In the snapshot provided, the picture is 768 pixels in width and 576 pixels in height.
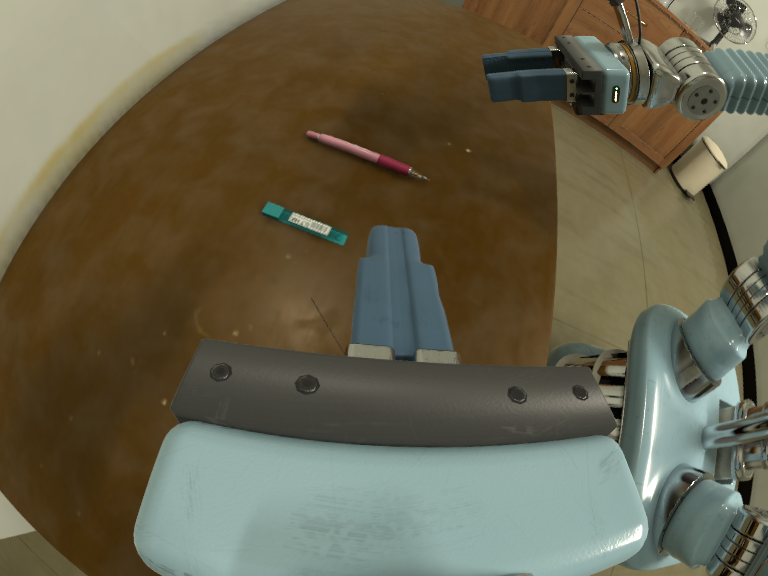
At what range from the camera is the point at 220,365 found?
0.060 metres

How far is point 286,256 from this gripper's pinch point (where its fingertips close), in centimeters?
15.6

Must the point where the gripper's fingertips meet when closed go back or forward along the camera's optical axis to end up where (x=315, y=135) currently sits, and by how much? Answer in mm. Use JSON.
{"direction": "forward", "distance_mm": 182}

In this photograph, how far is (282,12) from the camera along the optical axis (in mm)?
480

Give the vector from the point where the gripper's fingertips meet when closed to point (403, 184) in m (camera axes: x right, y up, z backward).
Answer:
(0.018, 0.093, -0.186)

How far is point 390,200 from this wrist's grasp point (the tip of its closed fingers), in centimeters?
18.8

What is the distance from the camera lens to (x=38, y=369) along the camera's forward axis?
0.185 meters

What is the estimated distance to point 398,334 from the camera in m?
0.090

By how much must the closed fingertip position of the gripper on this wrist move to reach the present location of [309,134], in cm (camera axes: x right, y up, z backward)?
(-8.5, 15.4, -18.2)

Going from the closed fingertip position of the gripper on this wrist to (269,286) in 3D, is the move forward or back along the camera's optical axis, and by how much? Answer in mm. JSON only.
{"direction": "forward", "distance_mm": 115}

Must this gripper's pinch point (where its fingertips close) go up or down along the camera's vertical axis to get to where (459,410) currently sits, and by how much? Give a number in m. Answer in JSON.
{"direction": "down", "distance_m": 0.039}

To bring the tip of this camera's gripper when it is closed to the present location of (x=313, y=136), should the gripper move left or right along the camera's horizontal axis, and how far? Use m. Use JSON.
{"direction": "left", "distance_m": 0.080}

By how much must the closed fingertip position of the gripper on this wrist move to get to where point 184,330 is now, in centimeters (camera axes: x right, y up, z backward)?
(-16.6, -5.1, -8.5)

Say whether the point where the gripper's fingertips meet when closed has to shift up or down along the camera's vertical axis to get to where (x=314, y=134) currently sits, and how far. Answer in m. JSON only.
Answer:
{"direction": "up", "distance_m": 0.153}

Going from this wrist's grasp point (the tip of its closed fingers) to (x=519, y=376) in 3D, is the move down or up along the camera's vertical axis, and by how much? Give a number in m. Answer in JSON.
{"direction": "down", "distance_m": 0.036}

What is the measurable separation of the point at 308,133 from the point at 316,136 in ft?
0.034

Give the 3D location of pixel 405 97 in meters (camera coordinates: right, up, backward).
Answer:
(0.030, 0.262, -0.406)

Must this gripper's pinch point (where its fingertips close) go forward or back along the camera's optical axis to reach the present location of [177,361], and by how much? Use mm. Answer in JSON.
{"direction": "forward", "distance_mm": 74}
